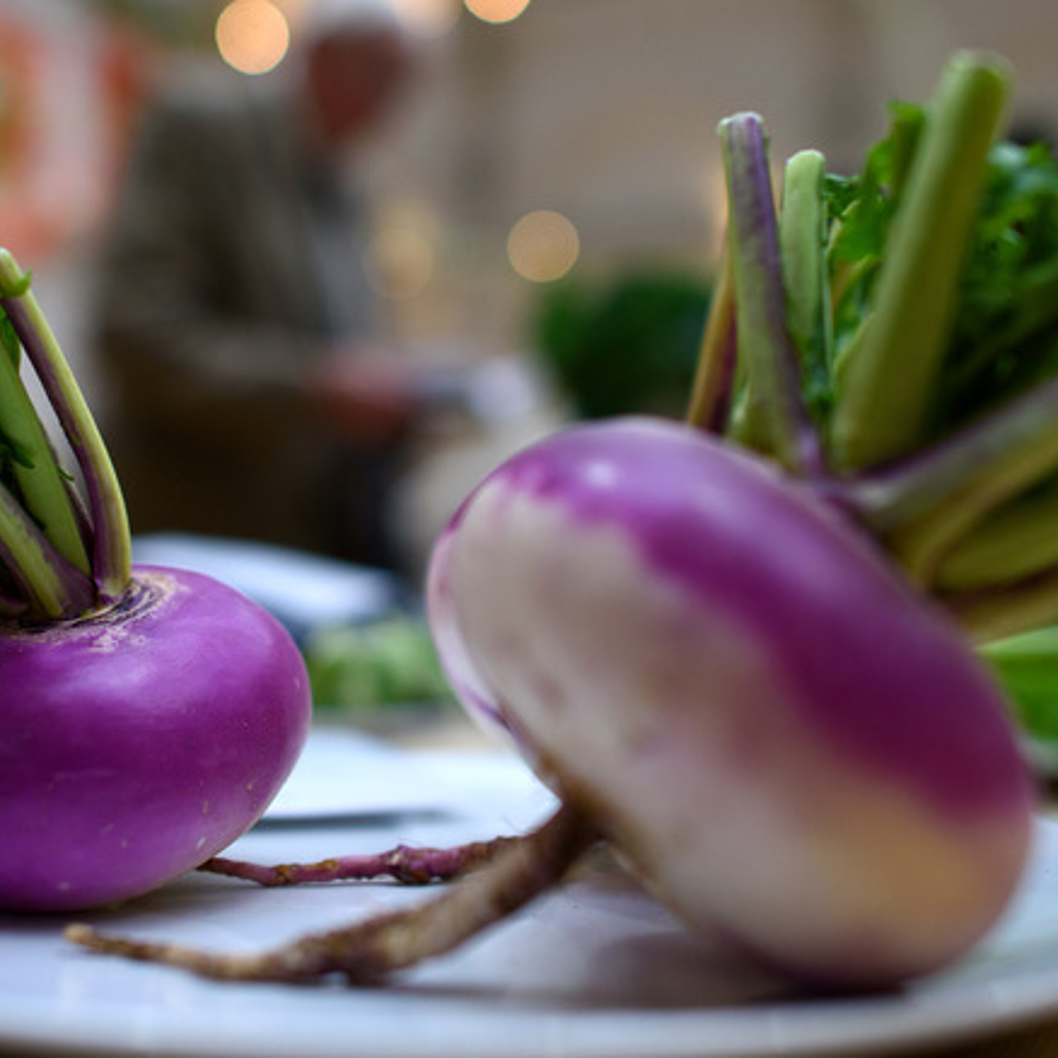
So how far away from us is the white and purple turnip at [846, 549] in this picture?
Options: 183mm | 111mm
183mm
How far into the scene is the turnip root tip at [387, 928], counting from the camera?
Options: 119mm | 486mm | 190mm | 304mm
190mm
